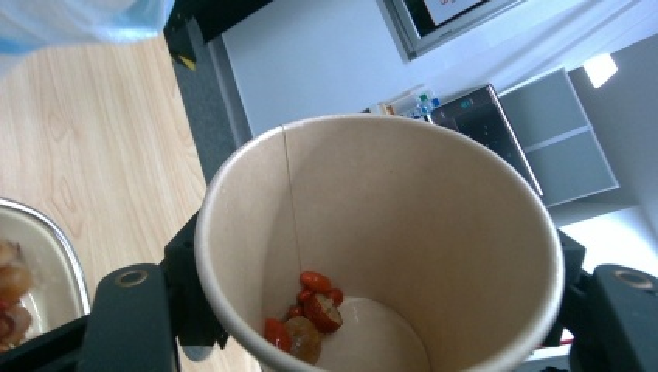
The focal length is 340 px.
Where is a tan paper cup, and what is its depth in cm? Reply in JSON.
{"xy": [402, 233], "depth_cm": 12.2}
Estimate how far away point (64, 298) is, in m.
0.182
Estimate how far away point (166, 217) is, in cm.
41.0
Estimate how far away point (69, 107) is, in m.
0.353
